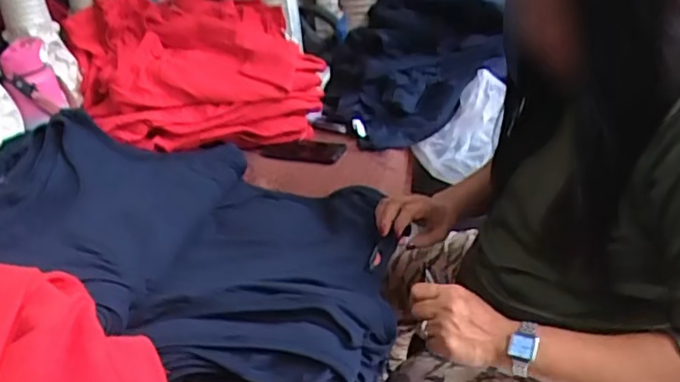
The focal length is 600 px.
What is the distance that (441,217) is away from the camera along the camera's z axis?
2.787ft

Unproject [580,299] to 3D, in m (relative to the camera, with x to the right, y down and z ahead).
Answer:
(0.280, 0.127, 0.701)

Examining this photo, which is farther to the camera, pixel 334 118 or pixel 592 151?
pixel 334 118

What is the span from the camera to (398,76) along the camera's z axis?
1.28 m

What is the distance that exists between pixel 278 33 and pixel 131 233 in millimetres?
730

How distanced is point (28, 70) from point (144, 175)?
13.19 inches

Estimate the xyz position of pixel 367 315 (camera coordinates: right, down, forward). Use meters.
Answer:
(0.031, 0.144, 0.688)

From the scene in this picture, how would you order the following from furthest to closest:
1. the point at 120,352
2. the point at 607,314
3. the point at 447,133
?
the point at 447,133 > the point at 607,314 > the point at 120,352

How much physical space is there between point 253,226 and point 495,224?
1.144 ft

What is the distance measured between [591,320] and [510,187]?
0.20m

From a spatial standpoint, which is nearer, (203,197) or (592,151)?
(592,151)

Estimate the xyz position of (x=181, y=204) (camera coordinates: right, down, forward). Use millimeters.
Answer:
(-244, 20, 915)

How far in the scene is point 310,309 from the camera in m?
0.67

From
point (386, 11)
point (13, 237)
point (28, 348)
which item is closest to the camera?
point (28, 348)

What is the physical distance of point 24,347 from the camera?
0.839ft

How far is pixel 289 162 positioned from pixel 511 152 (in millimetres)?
450

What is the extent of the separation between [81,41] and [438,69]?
75.3 centimetres

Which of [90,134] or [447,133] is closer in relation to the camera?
[90,134]

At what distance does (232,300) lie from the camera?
0.69 metres

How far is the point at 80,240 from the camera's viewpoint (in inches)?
29.90

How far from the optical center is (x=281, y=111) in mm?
1217

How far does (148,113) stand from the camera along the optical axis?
3.722 ft

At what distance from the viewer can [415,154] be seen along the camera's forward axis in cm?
122.8
